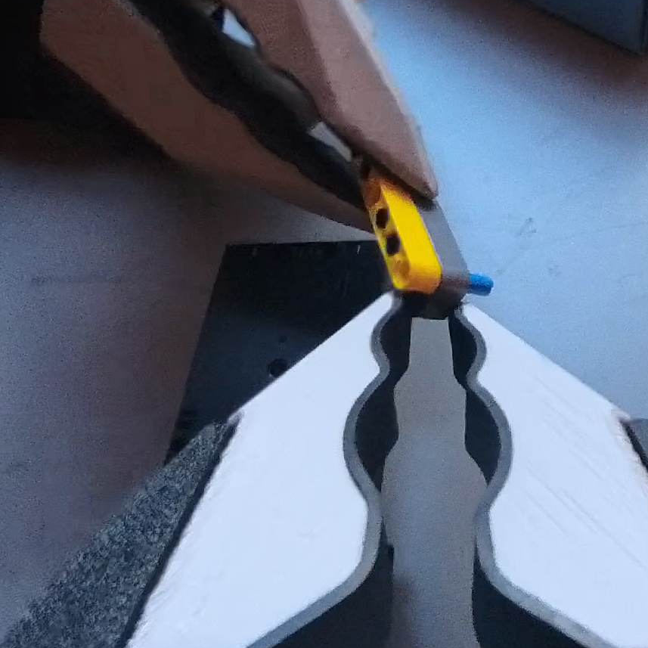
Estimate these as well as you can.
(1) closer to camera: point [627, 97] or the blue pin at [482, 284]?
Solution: The blue pin at [482, 284]
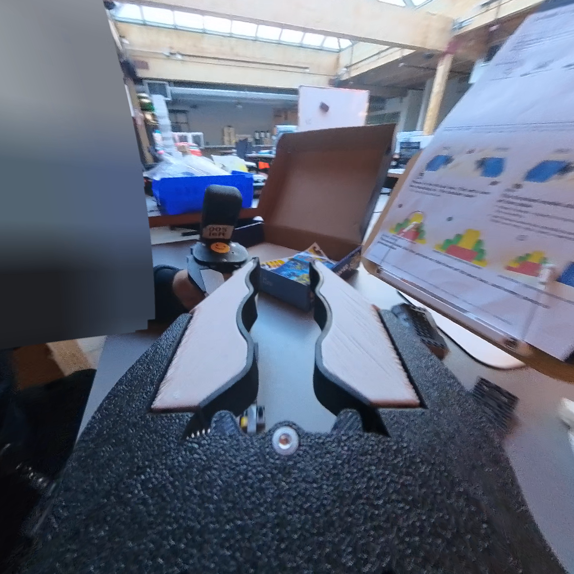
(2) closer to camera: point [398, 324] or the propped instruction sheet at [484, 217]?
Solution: Point [398, 324]
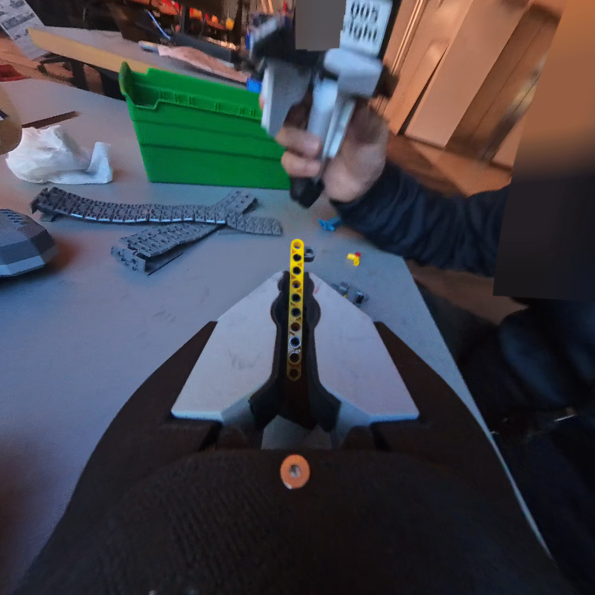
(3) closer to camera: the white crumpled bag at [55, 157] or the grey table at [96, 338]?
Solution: The grey table
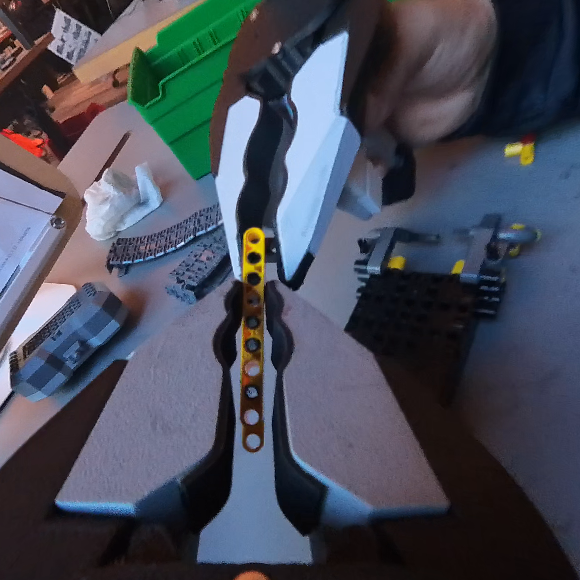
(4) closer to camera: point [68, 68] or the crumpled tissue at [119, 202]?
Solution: The crumpled tissue at [119, 202]
